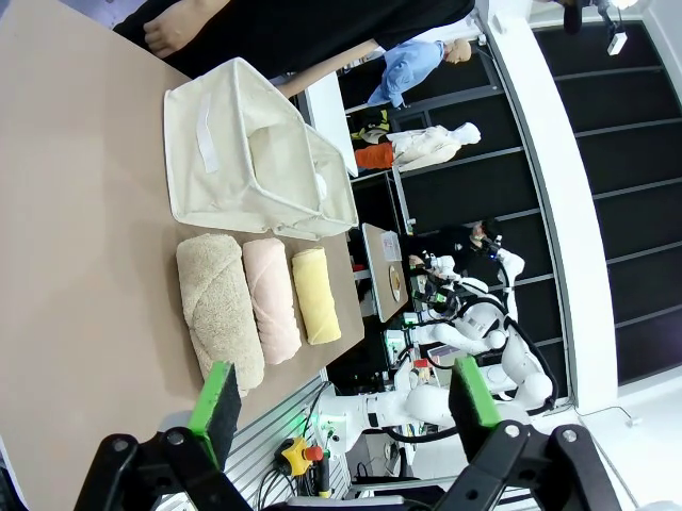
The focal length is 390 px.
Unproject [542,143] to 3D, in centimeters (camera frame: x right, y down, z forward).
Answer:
(217.3, -127.0, 363.4)

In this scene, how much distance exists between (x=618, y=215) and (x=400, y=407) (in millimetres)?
3822

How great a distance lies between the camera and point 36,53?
0.288m

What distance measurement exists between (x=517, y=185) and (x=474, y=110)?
3.228ft

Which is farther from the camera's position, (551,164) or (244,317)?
(551,164)

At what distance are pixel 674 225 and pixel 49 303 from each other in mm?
5019

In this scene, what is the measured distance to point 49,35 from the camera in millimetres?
302

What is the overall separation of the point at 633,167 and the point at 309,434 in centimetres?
436.6

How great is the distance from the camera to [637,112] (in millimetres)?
3291

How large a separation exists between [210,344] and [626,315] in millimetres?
4465

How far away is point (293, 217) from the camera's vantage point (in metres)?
0.696

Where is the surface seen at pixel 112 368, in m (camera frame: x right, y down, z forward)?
(-0.242, 0.114, 0.354)

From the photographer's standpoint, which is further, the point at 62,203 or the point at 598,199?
the point at 598,199

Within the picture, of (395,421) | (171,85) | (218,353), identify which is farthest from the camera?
(395,421)

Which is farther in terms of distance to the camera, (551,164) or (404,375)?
(551,164)

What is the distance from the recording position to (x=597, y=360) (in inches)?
135.01

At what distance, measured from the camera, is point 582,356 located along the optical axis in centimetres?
348.7

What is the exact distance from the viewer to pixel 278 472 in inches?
33.49

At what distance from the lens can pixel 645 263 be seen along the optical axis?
3351 mm

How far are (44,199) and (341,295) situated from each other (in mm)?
917

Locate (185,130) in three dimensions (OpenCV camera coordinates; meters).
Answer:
(-0.222, -0.189, 0.507)

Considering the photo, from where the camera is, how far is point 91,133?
374 millimetres

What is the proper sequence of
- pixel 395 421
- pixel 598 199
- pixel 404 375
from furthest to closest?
pixel 598 199
pixel 404 375
pixel 395 421
